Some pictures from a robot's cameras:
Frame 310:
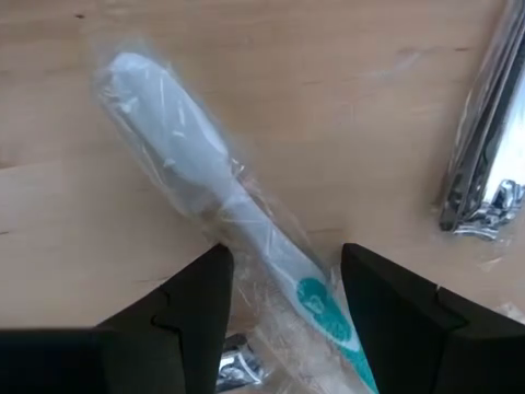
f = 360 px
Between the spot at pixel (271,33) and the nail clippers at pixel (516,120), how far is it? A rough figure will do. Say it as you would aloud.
Sixty-seven millimetres

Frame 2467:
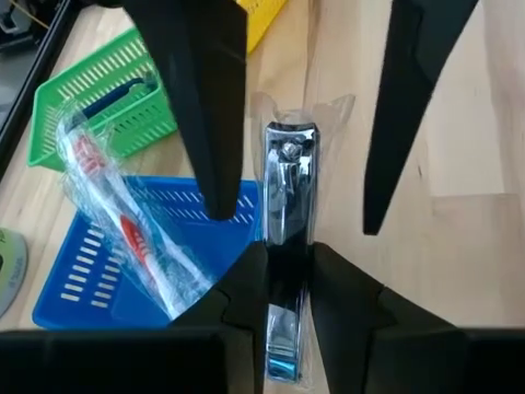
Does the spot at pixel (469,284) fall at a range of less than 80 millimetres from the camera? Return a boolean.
False

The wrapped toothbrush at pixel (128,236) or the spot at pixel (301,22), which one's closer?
The wrapped toothbrush at pixel (128,236)

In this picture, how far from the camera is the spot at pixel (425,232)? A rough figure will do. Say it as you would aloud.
Two hundred nineteen millimetres

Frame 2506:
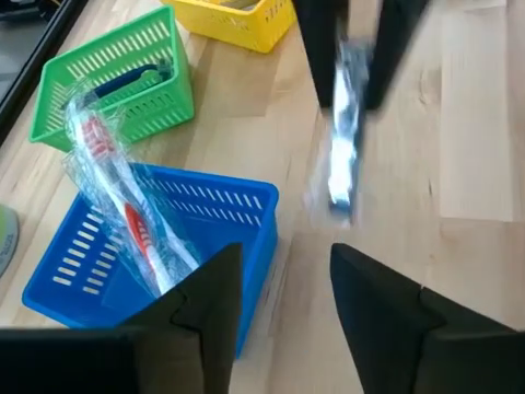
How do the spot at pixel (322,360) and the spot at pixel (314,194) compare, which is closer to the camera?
The spot at pixel (322,360)

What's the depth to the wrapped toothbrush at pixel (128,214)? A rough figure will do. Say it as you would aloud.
Two hundred twenty-one millimetres

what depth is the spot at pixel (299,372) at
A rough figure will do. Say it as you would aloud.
Two hundred ten millimetres

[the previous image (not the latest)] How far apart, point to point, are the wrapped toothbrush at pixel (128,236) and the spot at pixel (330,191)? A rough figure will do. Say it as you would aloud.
One hundred forty-one millimetres

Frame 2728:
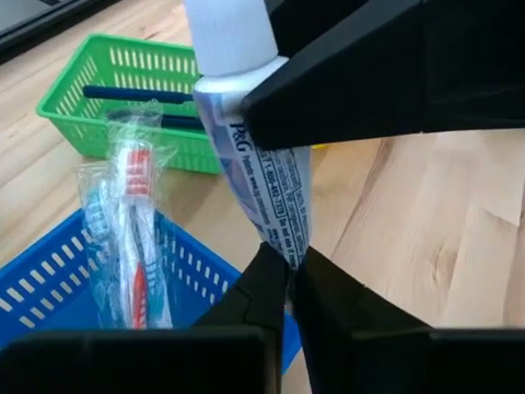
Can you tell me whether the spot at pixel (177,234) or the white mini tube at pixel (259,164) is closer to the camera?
The white mini tube at pixel (259,164)

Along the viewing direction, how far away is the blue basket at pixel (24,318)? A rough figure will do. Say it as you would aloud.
Two hundred eight millimetres

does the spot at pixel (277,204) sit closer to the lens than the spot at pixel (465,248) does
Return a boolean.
True

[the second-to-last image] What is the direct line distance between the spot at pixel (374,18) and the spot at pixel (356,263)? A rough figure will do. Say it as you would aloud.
Three hundred eight millimetres

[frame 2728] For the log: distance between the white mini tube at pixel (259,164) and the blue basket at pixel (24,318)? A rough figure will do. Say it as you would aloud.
Two hundred seven millimetres

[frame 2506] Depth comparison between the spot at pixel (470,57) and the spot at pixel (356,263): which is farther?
The spot at pixel (470,57)

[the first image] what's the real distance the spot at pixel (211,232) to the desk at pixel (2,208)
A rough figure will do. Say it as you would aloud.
Fifty-nine millimetres

